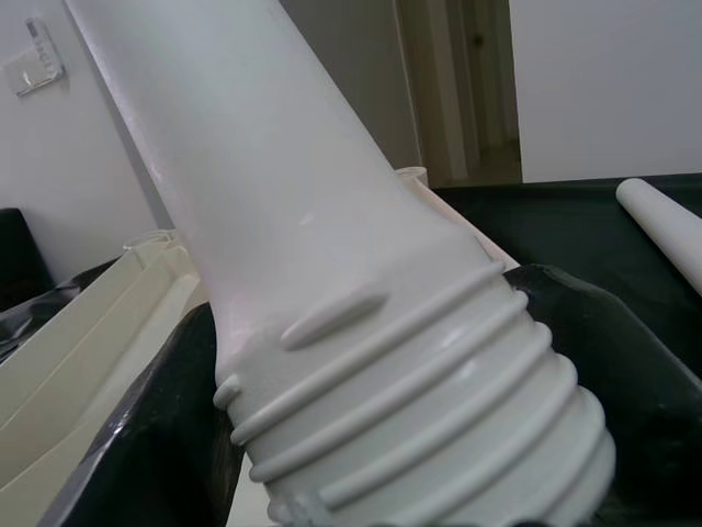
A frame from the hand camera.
How far is the surface at (x=486, y=312) from where the picture was taken? Use mm.
=> Approx. 60 millimetres.
Is the surface at (x=94, y=45) out past 100 millimetres from the camera? Yes or no?
=> No.
How far back from the lens is the surface at (x=377, y=329)? Use mm.
=> Approx. 56 millimetres.
How far would I have to move to get from the surface at (x=180, y=157) to the surface at (x=377, y=329) in a straight line? Use mm.
=> Approx. 41 millimetres.
What distance separates the surface at (x=219, y=143) from the camera? Use mm.
=> Approx. 67 millimetres.
Tell me the distance from the viewpoint to the surface at (x=158, y=33). Use mm.
=> Approx. 71 millimetres.
